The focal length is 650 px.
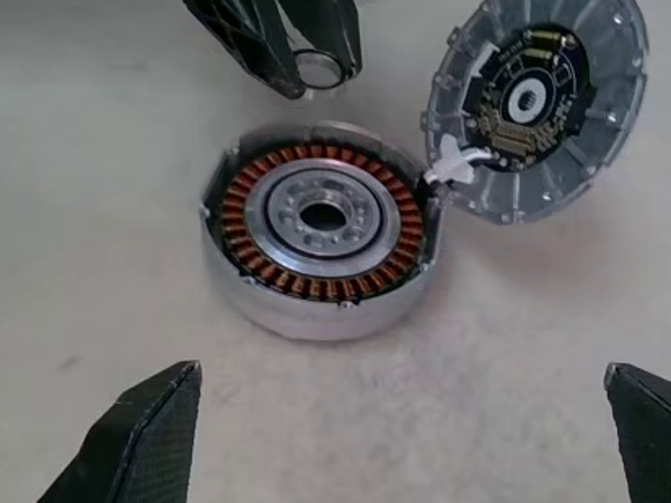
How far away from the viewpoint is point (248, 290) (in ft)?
0.71

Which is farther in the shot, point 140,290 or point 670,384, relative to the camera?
point 140,290

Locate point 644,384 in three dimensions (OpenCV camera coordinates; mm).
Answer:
(46, 20, 93)

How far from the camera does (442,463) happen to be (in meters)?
0.20

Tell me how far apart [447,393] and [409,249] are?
0.05 meters

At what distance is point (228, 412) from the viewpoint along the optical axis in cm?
21.0

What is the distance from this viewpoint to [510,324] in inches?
9.61

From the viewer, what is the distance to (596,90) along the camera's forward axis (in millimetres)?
199

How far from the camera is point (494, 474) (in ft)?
0.67

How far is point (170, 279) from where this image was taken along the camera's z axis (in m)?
0.24

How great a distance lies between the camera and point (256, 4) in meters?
0.18

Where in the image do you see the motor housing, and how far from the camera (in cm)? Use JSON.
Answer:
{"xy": [321, 230], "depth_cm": 23.7}

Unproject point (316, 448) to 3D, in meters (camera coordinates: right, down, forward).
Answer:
(-0.006, 0.064, 0.205)

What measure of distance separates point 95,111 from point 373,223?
0.14m

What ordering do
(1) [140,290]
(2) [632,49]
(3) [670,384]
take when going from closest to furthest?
(3) [670,384] → (2) [632,49] → (1) [140,290]

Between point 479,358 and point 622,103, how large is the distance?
99mm

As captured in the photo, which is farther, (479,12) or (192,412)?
(479,12)

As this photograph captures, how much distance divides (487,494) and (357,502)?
0.04 metres
